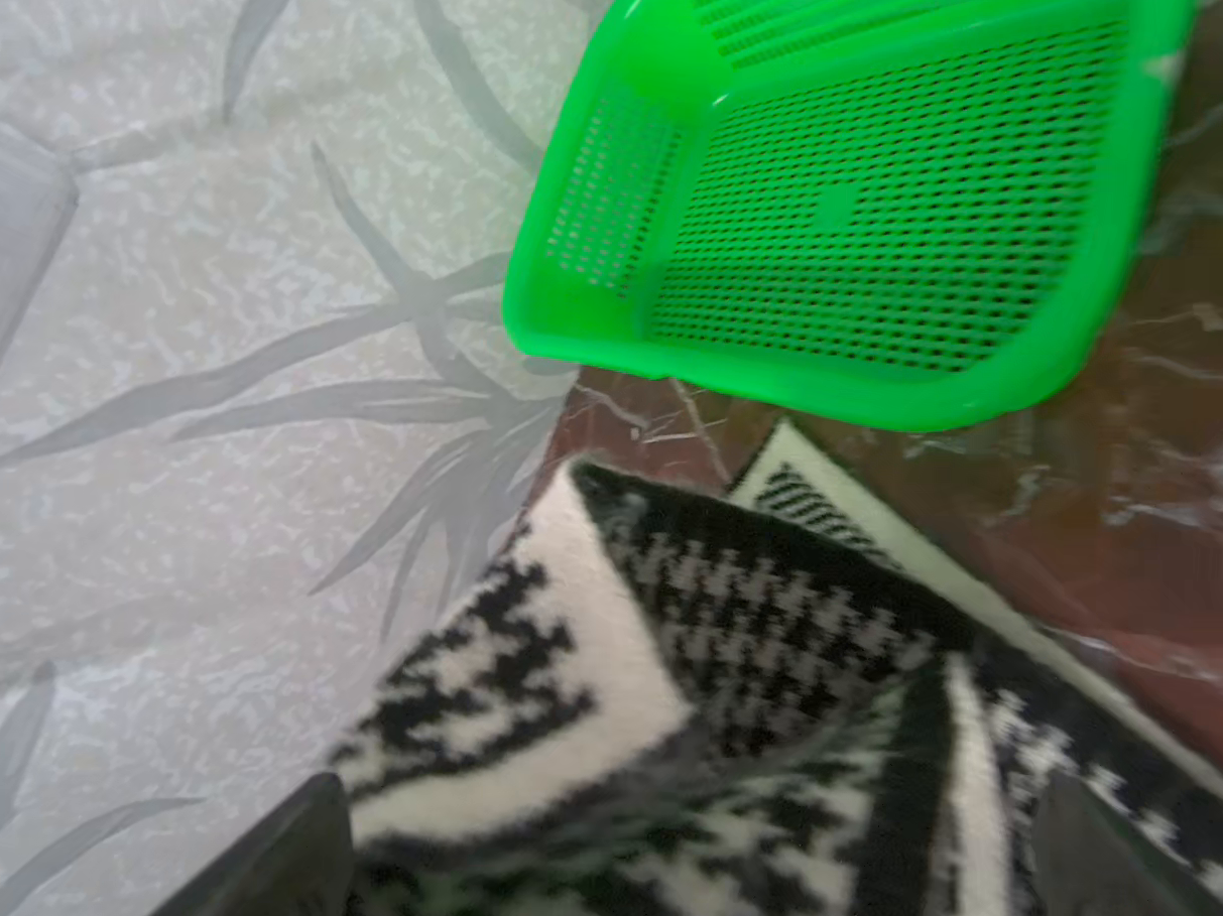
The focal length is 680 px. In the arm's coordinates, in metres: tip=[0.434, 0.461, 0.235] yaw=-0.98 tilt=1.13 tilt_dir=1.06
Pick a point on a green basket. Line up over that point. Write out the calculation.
Green basket: pixel (873, 206)
Where the gripper would land: (1123, 797)
Error right in the image ≈ -0.051 m
Error up in the image ≈ 0.273 m
Image right, in the arm's axes = (cos(yaw), sin(yaw)) = (cos(-0.98), sin(-0.98)) = (0.557, -0.830)
Image up, in the arm's axes = (-sin(yaw), cos(yaw)) = (0.830, 0.557)
Move = error right × image right + error up × image up = -0.051 × (0.557, -0.830) + 0.273 × (0.830, 0.557) = (0.198, 0.194) m
New position = tip + move = (0.434, 0.461) + (0.198, 0.194) = (0.632, 0.655) m
Length of the move = √(0.198² + 0.194²) = 0.277 m
Lined up already (within 0.02 m)? 0.277 ≥ 0.02, so no
